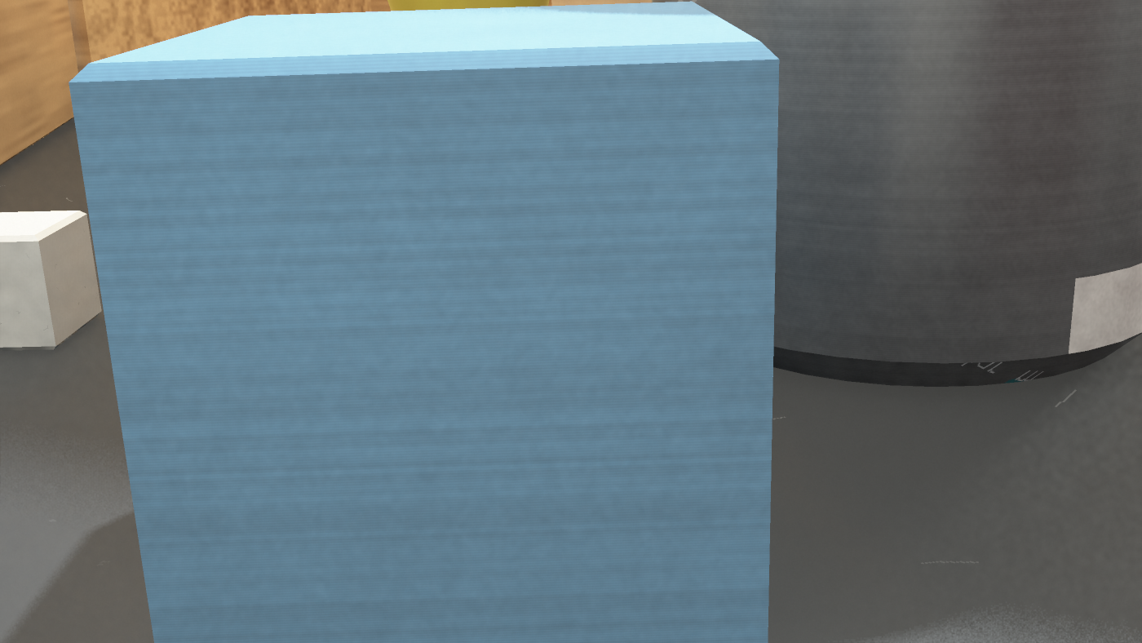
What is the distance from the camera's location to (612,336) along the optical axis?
0.111 metres

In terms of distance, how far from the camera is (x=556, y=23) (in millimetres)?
131

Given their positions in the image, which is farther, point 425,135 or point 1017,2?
point 1017,2

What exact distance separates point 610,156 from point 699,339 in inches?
0.73

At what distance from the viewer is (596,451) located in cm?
11.5

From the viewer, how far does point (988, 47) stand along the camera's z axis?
6.68 inches

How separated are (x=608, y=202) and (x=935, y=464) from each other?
78 millimetres

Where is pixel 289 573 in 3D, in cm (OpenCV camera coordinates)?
(-2.7, 2.4, 11.8)

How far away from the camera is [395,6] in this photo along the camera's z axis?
1.722 ft

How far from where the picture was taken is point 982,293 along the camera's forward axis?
7.09 inches

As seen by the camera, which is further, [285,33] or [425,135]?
[285,33]

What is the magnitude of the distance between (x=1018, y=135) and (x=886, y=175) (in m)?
0.019

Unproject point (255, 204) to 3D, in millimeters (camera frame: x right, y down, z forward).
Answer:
(-27, -10, 107)

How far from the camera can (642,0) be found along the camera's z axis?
0.382 metres

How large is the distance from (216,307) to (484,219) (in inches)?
0.99

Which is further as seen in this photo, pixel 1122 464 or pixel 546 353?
pixel 1122 464

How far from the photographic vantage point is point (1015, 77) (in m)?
0.171

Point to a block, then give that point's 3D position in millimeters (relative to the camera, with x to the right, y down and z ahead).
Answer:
(443,322), at (-11, 0, 111)
